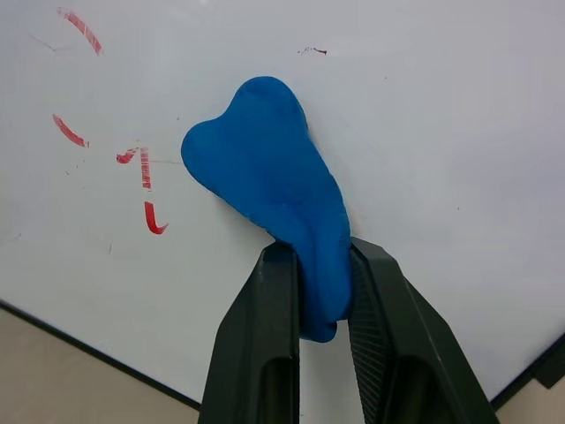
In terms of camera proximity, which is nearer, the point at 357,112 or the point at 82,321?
the point at 357,112

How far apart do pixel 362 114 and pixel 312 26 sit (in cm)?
2.8

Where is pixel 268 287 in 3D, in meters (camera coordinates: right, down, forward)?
(-0.002, 0.015, 0.069)

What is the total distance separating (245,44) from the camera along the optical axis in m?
0.101

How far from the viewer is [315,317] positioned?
84 millimetres

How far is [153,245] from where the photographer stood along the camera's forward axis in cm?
12.6

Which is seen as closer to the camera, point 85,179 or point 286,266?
point 286,266

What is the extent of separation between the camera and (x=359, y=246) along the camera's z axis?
3.35 inches

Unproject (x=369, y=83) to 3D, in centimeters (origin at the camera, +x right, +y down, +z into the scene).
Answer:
(2.6, -3.7, 9.9)

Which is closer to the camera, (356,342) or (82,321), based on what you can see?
(356,342)

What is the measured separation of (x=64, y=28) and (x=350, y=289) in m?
0.114

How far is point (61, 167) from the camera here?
0.402 ft

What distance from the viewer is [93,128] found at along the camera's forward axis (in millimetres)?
116

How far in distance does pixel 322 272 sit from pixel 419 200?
43 millimetres

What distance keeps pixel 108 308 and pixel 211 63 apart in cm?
10.3

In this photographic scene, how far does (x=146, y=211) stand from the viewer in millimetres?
122

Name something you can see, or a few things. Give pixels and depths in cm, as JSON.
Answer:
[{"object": "drawings", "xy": [146, 177], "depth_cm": 11.8}, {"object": "blue eraser", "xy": [266, 185], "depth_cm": 9.4}]

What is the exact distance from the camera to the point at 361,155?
0.105 meters
